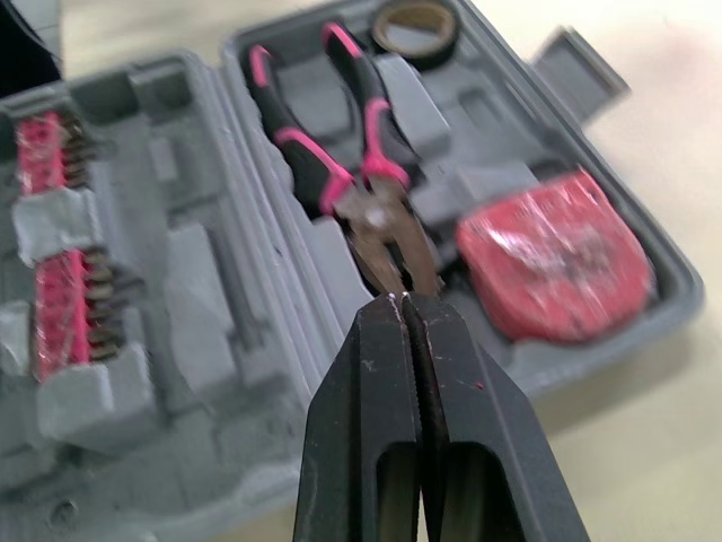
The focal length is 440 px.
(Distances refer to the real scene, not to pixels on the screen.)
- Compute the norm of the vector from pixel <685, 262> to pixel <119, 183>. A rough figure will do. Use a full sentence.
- As the crow flies, pixel <685, 262> to pixel <119, 183> is 221 mm.
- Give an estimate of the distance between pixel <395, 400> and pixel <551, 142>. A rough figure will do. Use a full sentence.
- Measured point to point, pixel <395, 400> and pixel <551, 142> are 155 mm apart.
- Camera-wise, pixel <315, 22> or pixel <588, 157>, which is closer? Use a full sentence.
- Comparing how far pixel <315, 22> and pixel <588, 157> are from the camera, the nearer is pixel <588, 157>.
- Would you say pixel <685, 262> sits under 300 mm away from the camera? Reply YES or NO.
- YES
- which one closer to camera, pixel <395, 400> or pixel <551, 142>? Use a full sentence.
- Between pixel <395, 400> and pixel <551, 142>, the one closer to the camera is pixel <395, 400>.
